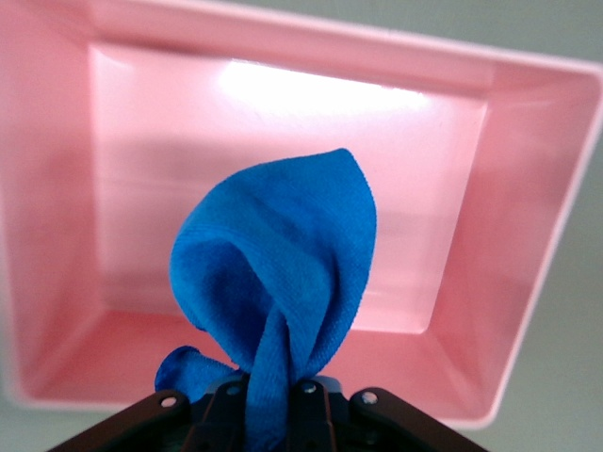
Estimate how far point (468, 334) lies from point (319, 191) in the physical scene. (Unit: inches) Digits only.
8.3
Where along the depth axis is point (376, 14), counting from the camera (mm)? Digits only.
259
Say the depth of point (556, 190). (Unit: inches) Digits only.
8.6
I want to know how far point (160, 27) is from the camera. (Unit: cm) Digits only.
21.1
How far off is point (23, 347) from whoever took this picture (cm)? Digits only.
22.7
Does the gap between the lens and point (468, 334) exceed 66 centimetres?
No
